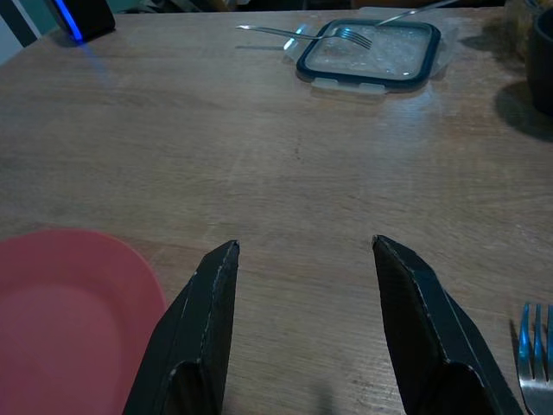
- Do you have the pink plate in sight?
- yes
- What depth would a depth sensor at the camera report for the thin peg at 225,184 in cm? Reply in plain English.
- This photo doesn't show any thin peg.
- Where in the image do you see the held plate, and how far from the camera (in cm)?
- I can't find the held plate in this picture.
